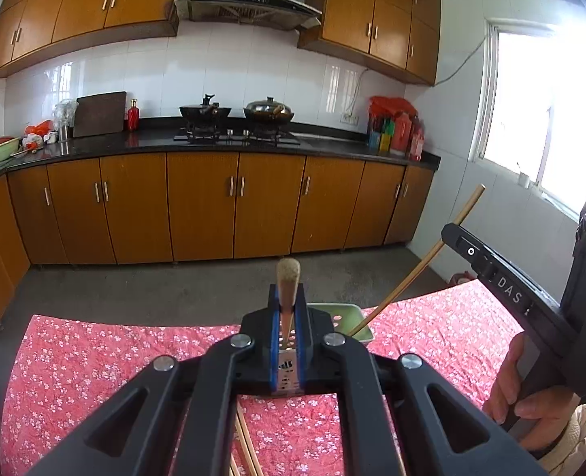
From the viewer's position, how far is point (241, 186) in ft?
4.31

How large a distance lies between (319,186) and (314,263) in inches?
21.62

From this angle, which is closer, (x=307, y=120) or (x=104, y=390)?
(x=104, y=390)

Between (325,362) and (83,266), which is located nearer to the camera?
(325,362)

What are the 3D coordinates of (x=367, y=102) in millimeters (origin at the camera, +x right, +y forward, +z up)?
(652, 1867, 1172)

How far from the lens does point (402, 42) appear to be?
4.273 feet

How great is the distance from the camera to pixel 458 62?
1.28 meters

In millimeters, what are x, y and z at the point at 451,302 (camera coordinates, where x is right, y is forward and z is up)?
(434, 566, -177)

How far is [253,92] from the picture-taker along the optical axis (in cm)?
154.5

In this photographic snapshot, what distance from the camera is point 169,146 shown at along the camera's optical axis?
1065mm

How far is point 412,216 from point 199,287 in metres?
1.71

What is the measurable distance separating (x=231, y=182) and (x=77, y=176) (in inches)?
34.64

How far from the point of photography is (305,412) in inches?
11.65

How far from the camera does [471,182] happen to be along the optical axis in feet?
4.81

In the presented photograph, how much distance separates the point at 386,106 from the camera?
174.3 centimetres

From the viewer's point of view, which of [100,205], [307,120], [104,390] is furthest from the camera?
[307,120]

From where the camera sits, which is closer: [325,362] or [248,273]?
[325,362]

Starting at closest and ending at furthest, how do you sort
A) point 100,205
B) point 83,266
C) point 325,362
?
point 325,362 → point 100,205 → point 83,266

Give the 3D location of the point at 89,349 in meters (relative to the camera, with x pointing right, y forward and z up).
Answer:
(-0.339, 0.281, -0.192)

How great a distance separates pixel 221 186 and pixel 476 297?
1.25 metres

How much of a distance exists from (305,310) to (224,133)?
142.4 centimetres

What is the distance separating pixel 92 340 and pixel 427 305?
2.383 feet

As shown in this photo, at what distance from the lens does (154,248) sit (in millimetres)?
1309
